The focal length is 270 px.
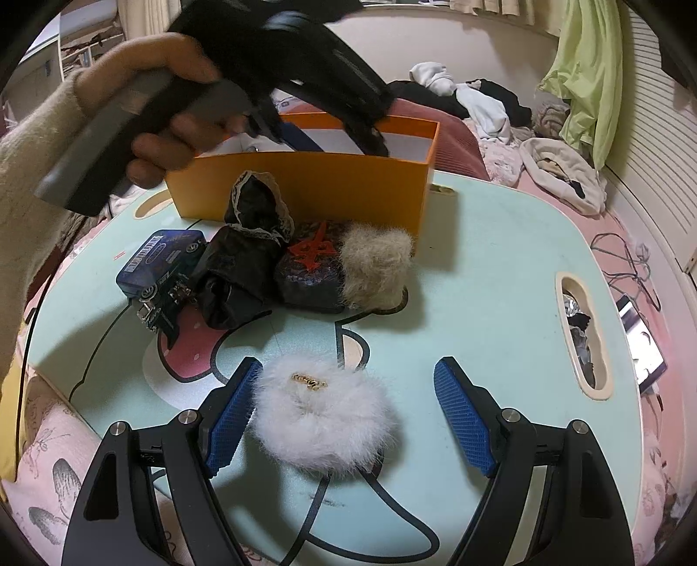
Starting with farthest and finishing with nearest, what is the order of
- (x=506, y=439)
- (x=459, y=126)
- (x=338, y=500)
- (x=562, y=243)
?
(x=459, y=126)
(x=562, y=243)
(x=338, y=500)
(x=506, y=439)

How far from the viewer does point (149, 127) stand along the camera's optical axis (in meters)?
0.08

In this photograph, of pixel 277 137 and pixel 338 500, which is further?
pixel 277 137

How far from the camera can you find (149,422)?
10.3 cm

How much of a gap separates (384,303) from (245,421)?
0.09 meters

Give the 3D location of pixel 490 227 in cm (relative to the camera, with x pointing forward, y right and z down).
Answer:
(19.8, 12.1, -5.5)

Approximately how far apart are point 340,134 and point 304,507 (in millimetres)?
296

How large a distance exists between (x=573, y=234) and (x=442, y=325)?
200 millimetres

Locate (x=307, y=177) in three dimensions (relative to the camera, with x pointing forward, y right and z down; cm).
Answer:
(15.1, -2.4, -6.9)

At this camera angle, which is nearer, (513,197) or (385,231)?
(385,231)

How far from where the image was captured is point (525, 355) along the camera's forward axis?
12.1 cm

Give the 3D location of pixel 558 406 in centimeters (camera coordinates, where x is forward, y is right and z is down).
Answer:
(9.8, 11.1, 6.0)

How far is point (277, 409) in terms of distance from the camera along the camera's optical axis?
0.300 ft

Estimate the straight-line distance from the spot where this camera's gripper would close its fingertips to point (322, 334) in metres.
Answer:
0.02

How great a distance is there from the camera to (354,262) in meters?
0.13

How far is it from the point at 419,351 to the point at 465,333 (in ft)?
0.10

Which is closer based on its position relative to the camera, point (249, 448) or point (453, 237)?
point (249, 448)

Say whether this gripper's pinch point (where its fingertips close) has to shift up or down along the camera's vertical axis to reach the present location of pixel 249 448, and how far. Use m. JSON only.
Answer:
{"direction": "down", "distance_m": 0.034}

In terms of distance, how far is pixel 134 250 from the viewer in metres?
0.21

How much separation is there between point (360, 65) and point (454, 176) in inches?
8.00

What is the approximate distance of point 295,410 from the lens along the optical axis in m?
0.09

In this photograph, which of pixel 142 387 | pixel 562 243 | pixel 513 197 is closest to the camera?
pixel 142 387

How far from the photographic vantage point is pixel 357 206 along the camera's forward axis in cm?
15.5

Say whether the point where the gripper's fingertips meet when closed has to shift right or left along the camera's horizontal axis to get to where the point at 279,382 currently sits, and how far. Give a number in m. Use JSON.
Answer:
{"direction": "left", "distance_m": 0.028}

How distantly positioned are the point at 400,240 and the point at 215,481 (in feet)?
0.47

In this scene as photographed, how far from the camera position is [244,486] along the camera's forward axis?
0.09 m

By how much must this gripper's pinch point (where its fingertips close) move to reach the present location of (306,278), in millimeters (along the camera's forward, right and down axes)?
(3, -21, -43)
